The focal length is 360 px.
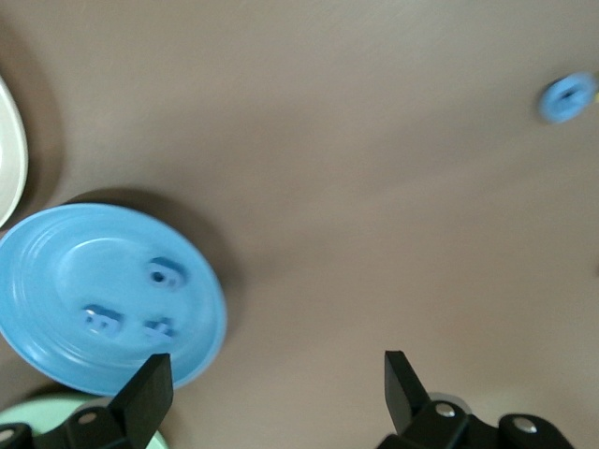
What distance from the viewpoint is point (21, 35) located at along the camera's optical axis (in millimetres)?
253

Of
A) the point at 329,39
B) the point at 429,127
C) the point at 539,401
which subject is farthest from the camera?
the point at 539,401

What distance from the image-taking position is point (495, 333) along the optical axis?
37.0 cm

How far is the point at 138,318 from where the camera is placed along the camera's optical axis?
0.340 m

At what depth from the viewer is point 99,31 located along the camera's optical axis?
0.253m

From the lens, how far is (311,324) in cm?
35.7

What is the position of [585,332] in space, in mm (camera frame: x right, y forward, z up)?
(296, 374, -111)

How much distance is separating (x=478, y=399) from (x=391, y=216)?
0.255 meters

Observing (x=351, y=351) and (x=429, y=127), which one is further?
(x=351, y=351)

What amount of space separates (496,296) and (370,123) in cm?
21.3

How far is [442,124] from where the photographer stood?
0.287 m

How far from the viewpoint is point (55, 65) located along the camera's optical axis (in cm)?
26.1

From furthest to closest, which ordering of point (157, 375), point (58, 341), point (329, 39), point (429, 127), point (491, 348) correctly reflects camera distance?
point (491, 348) → point (58, 341) → point (429, 127) → point (329, 39) → point (157, 375)

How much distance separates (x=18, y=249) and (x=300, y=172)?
0.795ft

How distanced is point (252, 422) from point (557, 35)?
46.1 cm

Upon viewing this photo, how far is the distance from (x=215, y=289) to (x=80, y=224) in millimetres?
125

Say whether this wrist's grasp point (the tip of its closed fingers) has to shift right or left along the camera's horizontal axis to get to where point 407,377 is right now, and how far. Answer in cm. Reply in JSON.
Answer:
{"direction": "right", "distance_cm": 4.7}

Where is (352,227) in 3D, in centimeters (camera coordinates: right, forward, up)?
(4.4, 31.8, -0.2)

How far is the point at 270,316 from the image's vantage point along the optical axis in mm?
352

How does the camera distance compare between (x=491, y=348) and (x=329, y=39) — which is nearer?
(x=329, y=39)

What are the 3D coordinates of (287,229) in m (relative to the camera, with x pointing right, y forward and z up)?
(-0.012, 0.317, -0.003)

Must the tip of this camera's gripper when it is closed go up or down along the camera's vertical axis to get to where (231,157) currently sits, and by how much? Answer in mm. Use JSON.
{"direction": "up", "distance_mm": 115}

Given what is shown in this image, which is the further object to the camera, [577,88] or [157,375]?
[577,88]

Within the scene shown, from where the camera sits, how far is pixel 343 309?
13.83 inches

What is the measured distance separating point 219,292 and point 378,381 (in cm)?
20.5

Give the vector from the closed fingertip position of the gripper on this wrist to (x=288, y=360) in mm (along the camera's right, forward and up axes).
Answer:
(-3, 210, -80)

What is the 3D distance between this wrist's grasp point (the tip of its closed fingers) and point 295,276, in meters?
0.172
